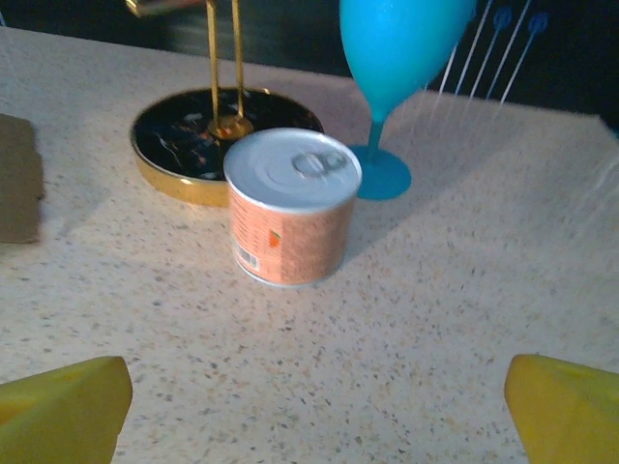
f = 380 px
Sideways bump of the blue goblet with the gripper: trailing edge is right or left, camera view?
left
If every pixel's x were replaced by width minus x, which side would the box at x=19, y=179 land on, right or left?
right
